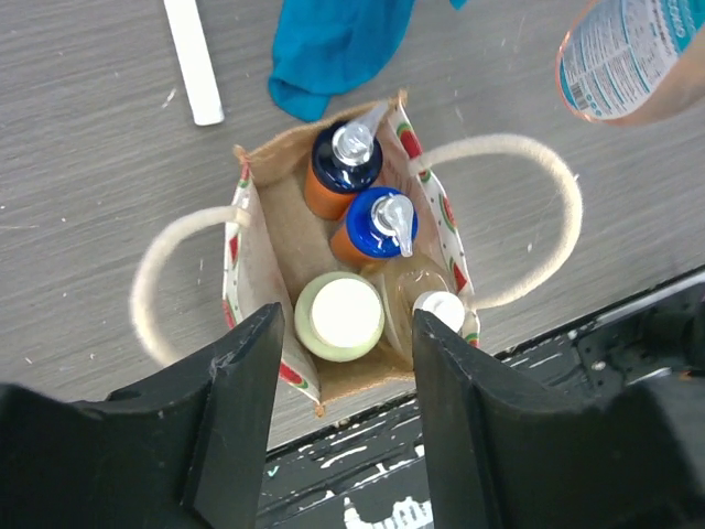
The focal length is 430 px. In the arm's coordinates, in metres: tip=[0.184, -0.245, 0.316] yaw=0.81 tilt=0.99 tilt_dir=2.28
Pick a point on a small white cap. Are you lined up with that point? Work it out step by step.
Small white cap: at (346, 309)
Spot straight below the gripper: (315, 311)
Error right in the image ≈ 0.021 m
Error up in the image ≈ 0.002 m
Image right, in the arm's axes = (cos(yaw), sin(yaw)) = (cos(0.81), sin(0.81)) = (0.689, 0.724)
Image up, in the arm's axes = (-sin(yaw), cos(yaw)) = (-0.724, 0.689)
Move = error right * image right + error up * image up = 0.021 * (0.689, 0.724) + 0.002 * (-0.724, 0.689) = (0.013, 0.017) m
New position = tip + move = (0.184, -0.245) + (0.013, 0.017) = (0.197, -0.228) m
Length of the move = sqrt(0.013^2 + 0.017^2) = 0.021 m
Lined up (within 0.02 m)? 0.021 >= 0.02, so no
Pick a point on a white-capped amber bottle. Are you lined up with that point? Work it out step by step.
White-capped amber bottle: at (630, 61)
Spot straight below the gripper: (315, 311)
Error right in the image ≈ 0.169 m
Error up in the image ≈ 0.143 m
Image right, in the arm's axes = (cos(yaw), sin(yaw)) = (cos(0.81), sin(0.81)) = (0.689, 0.724)
Image up, in the arm's axes = (-sin(yaw), cos(yaw)) = (-0.724, 0.689)
Move = error right * image right + error up * image up = 0.169 * (0.689, 0.724) + 0.143 * (-0.724, 0.689) = (0.013, 0.221) m
New position = tip + move = (0.184, -0.245) + (0.013, 0.221) = (0.197, -0.024) m
Length of the move = sqrt(0.013^2 + 0.221^2) = 0.221 m
Lined up (within 0.02 m)? 0.221 >= 0.02, so no
